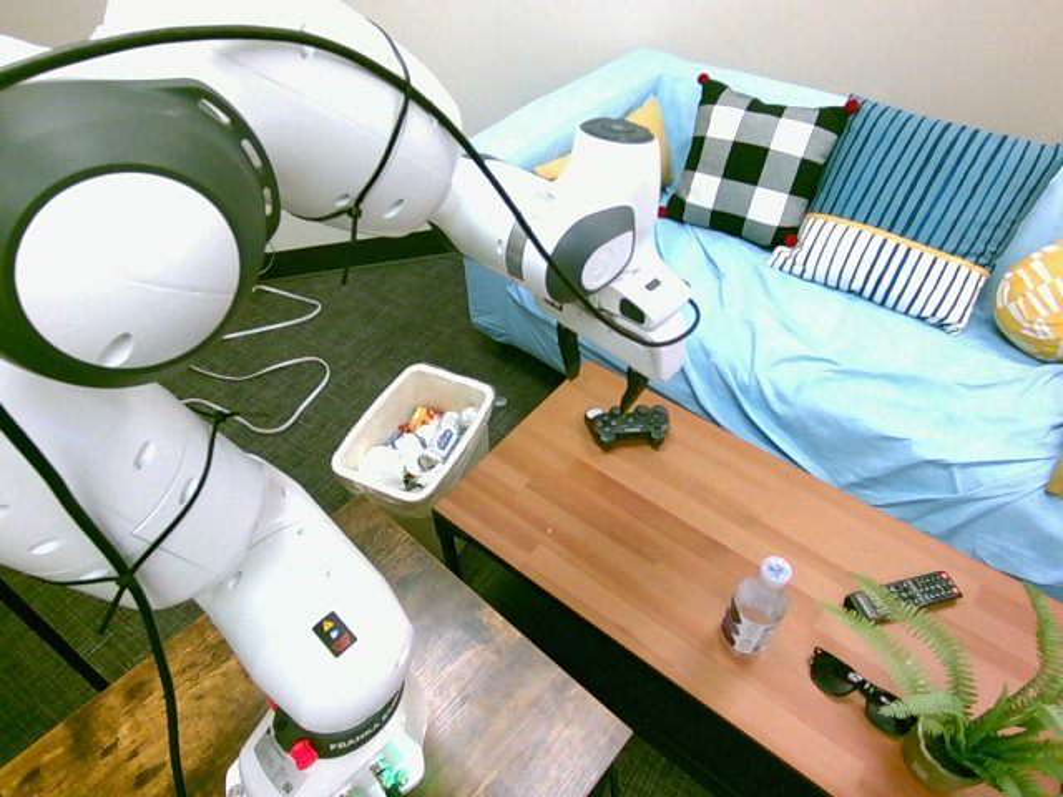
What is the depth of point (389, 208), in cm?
35.4
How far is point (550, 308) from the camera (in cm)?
77.7
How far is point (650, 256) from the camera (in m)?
0.653
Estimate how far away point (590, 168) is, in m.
0.552
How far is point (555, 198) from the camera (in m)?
0.549
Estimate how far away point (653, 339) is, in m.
0.661
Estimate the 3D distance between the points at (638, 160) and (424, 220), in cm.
26.0
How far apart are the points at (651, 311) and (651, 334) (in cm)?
3.0
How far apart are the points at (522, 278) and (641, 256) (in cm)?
13.8
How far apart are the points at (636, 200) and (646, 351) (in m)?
0.171
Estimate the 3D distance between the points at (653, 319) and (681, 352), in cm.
7.4
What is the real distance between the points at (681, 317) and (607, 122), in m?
0.209
